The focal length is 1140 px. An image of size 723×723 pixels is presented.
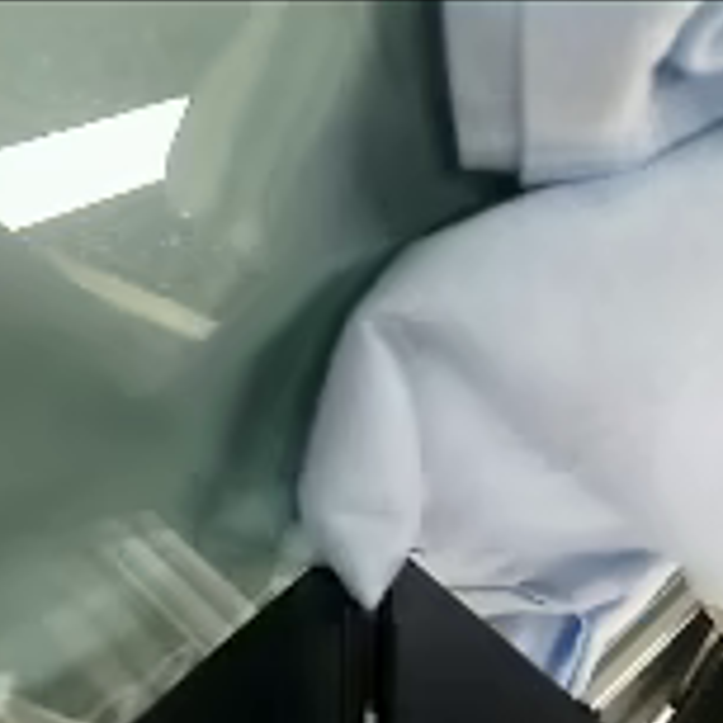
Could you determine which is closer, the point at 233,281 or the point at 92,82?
the point at 92,82

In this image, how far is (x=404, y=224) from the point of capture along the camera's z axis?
0.499ft

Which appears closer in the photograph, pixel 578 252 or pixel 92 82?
pixel 92 82

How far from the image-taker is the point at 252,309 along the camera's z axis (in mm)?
139

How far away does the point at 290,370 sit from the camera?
15.3cm

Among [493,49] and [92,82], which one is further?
[493,49]

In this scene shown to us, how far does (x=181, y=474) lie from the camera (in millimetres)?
148

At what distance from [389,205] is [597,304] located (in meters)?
0.03

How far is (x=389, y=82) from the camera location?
0.439ft

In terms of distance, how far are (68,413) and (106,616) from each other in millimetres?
41

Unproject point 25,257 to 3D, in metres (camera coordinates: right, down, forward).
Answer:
(-0.032, -0.010, 0.109)

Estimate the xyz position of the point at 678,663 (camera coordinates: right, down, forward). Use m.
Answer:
(0.152, 0.145, 0.537)

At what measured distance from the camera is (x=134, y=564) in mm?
152

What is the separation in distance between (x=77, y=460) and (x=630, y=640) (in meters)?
0.35

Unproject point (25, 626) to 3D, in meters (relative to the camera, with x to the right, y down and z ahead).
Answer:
(-0.042, 0.033, 0.142)

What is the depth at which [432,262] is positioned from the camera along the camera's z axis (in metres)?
0.15

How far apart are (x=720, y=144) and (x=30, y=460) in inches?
3.81

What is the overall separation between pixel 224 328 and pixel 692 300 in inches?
2.49

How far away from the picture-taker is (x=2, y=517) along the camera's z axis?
12.7 cm

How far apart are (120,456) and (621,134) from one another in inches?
2.85

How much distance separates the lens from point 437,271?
0.15 metres
